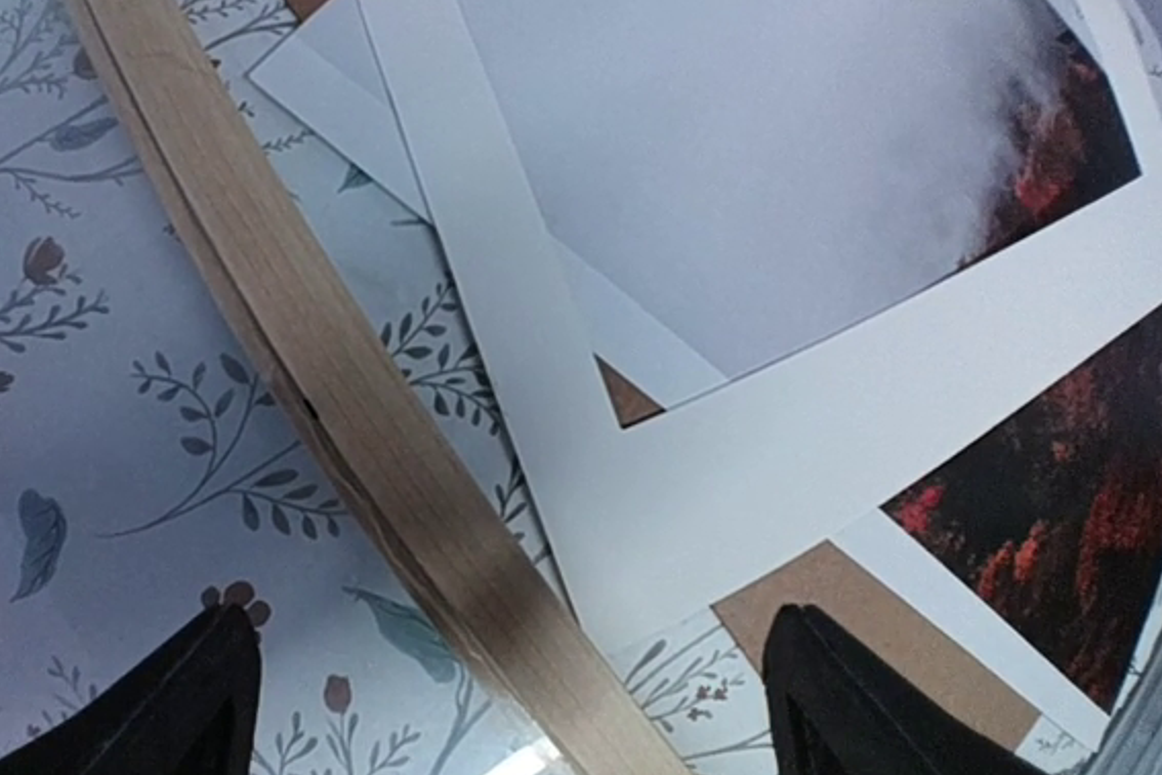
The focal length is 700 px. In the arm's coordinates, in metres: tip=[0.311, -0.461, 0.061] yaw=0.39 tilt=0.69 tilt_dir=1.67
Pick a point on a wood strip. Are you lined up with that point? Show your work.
Wood strip: pixel (304, 331)
Spot straight below the gripper: (474, 602)
Error right in the image ≈ -0.032 m
Error up in the image ≈ 0.051 m
Image right, in the arm's axes = (cos(yaw), sin(yaw)) = (cos(0.39), sin(0.39)) = (0.925, 0.380)
Image up, in the arm's axes = (-sin(yaw), cos(yaw)) = (-0.380, 0.925)
Move = error right × image right + error up × image up = -0.032 × (0.925, 0.380) + 0.051 × (-0.380, 0.925) = (-0.049, 0.035) m
New position = tip + move = (0.311, -0.461) + (-0.049, 0.035) = (0.262, -0.426) m
Length of the move = √((-0.049)² + 0.035²) = 0.060 m
Lined up (within 0.02 m)? 0.060 ≥ 0.02, so no
